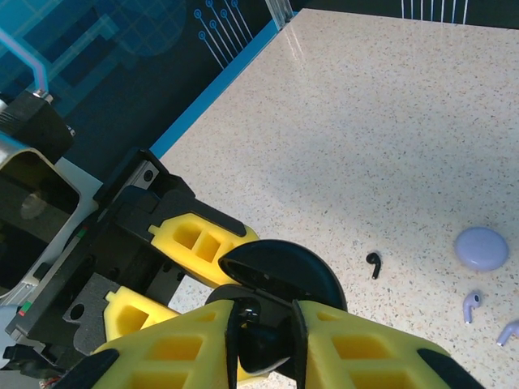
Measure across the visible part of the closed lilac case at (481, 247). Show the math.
Physical span ≈ 4.8 cm
Edge pixels: (481, 227), (481, 271)
Apparent span = 271 - 227 = 44 px
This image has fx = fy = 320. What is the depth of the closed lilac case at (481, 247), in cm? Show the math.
Distance from the camera = focal length × physical span / apparent span = 320 × 4.8 / 44 = 34.9 cm
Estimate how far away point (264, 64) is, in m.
0.708
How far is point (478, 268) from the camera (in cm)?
33.9
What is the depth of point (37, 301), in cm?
12.4
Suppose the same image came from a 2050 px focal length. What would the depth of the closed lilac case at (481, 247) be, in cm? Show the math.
Distance from the camera = focal length × physical span / apparent span = 2050 × 4.8 / 44 = 223.6 cm
